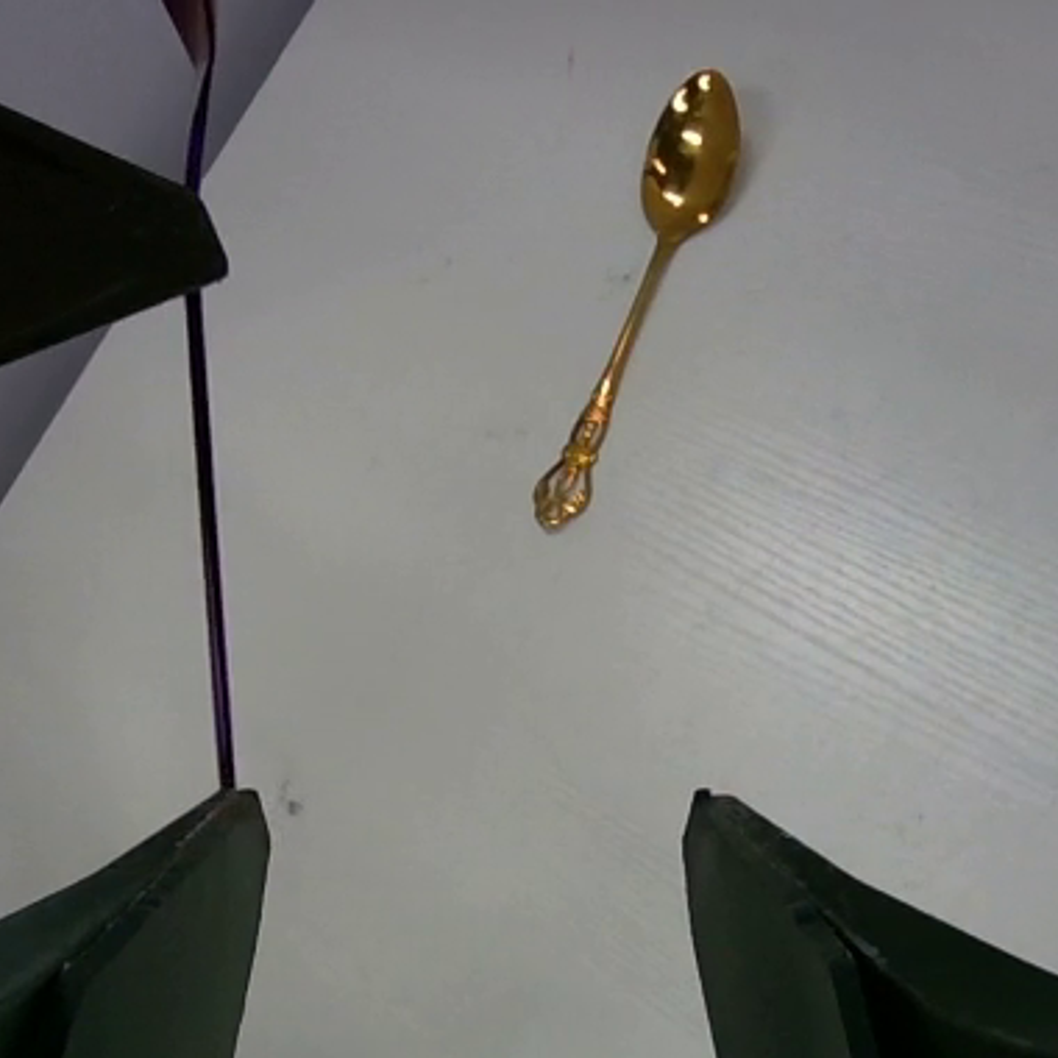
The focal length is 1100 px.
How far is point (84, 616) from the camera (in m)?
0.57
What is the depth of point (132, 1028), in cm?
9.5
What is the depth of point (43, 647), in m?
0.58
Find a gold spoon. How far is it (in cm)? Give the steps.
Position in the image: (691, 154)
Endpoints: (574, 516), (719, 74)
Size in the image = sqrt((719 - 574)^2 + (516 - 74)^2) = 465 px
Actual size: about 19.3 cm
Depth = focal length * actual size / size in the image = 1100 * 19.3 / 465 = 45.7 cm
